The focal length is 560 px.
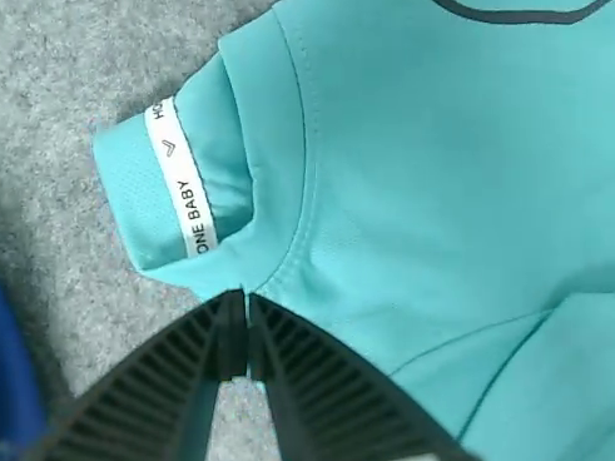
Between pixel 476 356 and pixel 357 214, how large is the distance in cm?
6.5

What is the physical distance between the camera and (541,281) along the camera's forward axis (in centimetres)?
19.4

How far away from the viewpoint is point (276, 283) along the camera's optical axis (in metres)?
0.181

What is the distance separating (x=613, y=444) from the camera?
0.202 metres

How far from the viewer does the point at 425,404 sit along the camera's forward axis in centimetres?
20.3

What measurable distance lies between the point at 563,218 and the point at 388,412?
127 mm

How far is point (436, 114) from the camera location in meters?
0.187

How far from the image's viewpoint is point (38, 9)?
19.0 cm

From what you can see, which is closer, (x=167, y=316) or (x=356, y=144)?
(x=356, y=144)

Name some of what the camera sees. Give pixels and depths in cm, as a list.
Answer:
- sleeve [175, 202]: 17.4 cm

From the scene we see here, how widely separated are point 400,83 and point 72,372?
0.157m

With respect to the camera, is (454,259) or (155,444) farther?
(454,259)

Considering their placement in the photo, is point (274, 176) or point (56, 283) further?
point (56, 283)

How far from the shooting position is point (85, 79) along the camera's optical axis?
0.631ft

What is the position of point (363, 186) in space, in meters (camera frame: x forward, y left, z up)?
(0.184, -0.018, 0.014)

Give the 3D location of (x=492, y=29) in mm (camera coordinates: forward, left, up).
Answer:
(183, -59, 64)

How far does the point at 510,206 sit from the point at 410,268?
0.128 feet

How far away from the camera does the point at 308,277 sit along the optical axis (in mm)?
183
